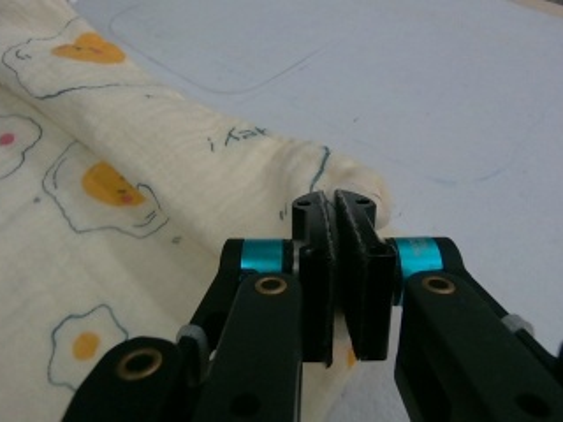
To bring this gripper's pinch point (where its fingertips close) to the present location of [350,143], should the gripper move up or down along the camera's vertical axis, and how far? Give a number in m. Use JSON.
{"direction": "up", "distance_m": 0.041}

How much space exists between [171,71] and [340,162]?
0.14m

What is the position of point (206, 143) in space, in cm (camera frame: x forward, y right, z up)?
(15.7, -3.0, 2.8)

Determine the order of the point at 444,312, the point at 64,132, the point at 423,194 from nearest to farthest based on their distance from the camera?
the point at 444,312, the point at 423,194, the point at 64,132

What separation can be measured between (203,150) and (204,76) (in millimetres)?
100

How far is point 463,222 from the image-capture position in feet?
0.54

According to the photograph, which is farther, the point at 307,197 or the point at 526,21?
the point at 526,21

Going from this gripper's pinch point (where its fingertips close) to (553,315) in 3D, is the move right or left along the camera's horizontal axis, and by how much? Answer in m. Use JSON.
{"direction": "right", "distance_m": 0.089}

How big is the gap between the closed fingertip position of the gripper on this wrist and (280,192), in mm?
32

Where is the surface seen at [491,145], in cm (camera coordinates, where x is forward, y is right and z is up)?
(19.3, 10.8, 3.4)

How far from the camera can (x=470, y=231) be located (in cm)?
16.1

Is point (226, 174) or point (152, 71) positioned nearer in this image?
point (226, 174)

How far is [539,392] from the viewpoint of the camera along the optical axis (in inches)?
1.80

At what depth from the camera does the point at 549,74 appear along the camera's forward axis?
0.23 metres

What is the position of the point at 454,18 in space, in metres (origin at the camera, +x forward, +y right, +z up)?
(0.272, 0.125, 0.139)

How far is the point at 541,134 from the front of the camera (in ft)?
0.65

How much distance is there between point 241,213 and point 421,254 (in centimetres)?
7.2

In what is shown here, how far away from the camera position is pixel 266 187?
0.465ft

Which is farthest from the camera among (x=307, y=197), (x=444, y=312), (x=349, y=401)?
(x=349, y=401)

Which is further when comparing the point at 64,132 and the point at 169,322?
the point at 64,132

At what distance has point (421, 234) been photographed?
0.16m

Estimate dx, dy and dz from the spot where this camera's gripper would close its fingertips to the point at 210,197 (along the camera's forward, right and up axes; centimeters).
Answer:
(2.8, -3.7, 1.1)

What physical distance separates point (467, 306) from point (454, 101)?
0.18 metres

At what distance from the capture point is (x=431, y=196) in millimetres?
173

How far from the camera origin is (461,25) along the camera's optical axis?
266 mm
